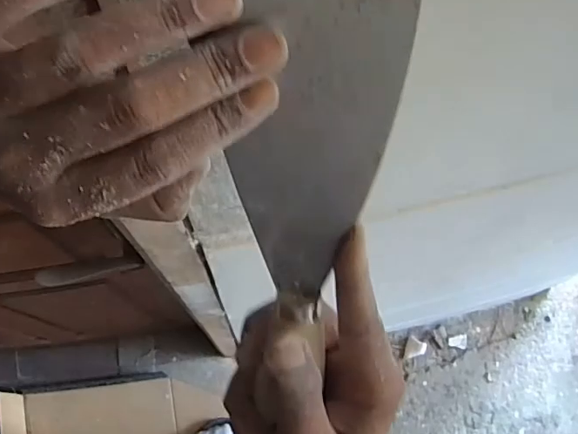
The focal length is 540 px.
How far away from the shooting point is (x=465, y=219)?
5.019ft

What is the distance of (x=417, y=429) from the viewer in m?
1.55

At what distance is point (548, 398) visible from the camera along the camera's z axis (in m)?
1.64

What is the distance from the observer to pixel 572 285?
1782 mm

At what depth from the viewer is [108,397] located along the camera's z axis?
127.6 centimetres

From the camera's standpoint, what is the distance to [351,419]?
0.21m

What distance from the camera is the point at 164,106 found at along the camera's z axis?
0.13m

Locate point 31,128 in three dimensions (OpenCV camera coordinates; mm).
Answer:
(-68, -24, 130)

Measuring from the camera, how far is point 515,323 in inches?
67.32

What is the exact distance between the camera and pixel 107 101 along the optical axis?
0.415ft
